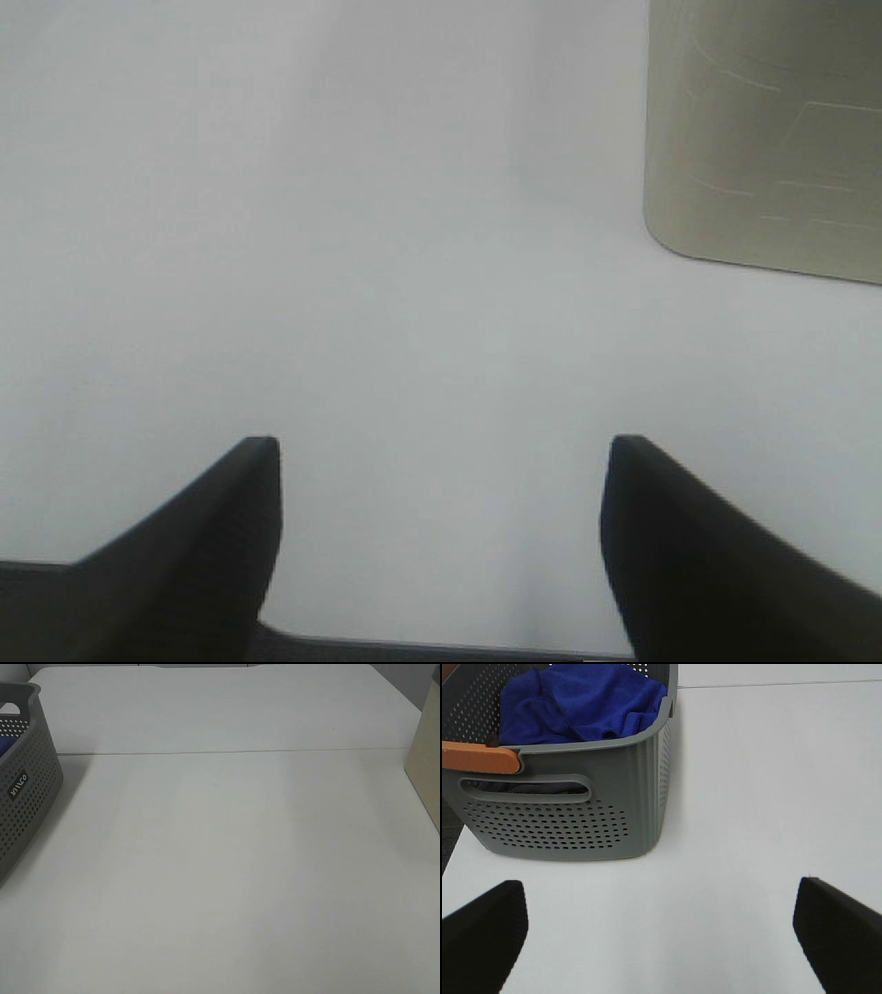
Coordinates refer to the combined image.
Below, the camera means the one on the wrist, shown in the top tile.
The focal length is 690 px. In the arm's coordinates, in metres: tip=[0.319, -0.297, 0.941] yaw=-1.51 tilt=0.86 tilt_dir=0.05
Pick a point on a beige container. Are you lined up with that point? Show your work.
Beige container: pixel (765, 131)
Where the gripper would land, going straight down: (421, 605)
Error right in the picture ~ 0.157 m
Error up in the picture ~ 0.195 m
Picture right, in the arm's axes = (cos(yaw), sin(yaw)) = (cos(-1.51), sin(-1.51)) = (0.061, -0.998)
Picture up, in the arm's axes = (-sin(yaw), cos(yaw)) = (0.998, 0.061)
Move = error right * picture right + error up * picture up = 0.157 * (0.061, -0.998) + 0.195 * (0.998, 0.061) = (0.204, -0.145) m
Target = tip + move = (0.319, -0.297) + (0.204, -0.145) = (0.523, -0.442) m
Distance to move = sqrt(0.204**2 + (-0.145)**2) = 0.250 m
Lined up (within 0.02 m)? 0.250 >= 0.02, so no
